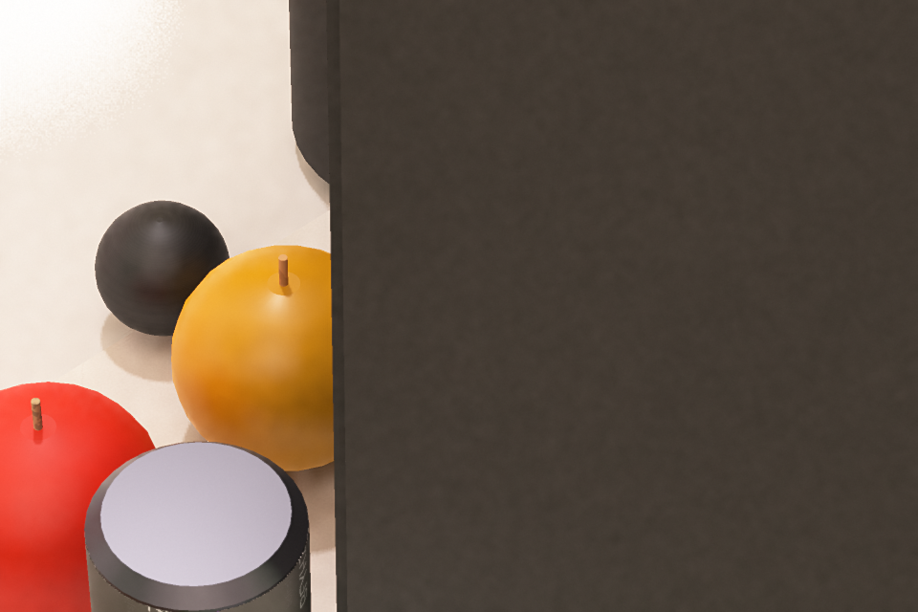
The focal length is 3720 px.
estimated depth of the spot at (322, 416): 1030 millimetres.
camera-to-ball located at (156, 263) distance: 1075 millimetres.
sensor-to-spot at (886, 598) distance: 819 millimetres.
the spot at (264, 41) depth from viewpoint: 1199 millimetres.
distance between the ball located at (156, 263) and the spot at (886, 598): 323 millimetres.
